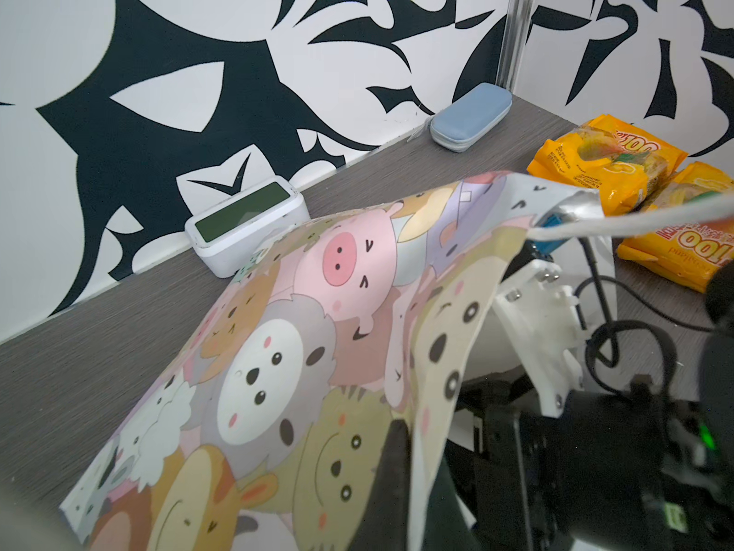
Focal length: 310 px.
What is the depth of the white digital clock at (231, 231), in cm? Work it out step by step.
Physical size ≈ 13.3 cm
Endpoints: (199, 255), (292, 187)
Size in the image = √((292 − 199)² + (255 − 187)²) = 115 px
Depth = focal length × physical size ÷ size in the image = 310 × 13.3 ÷ 115 = 35.9 cm
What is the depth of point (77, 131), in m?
0.315
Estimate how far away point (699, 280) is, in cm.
32.7
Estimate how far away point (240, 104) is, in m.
0.396
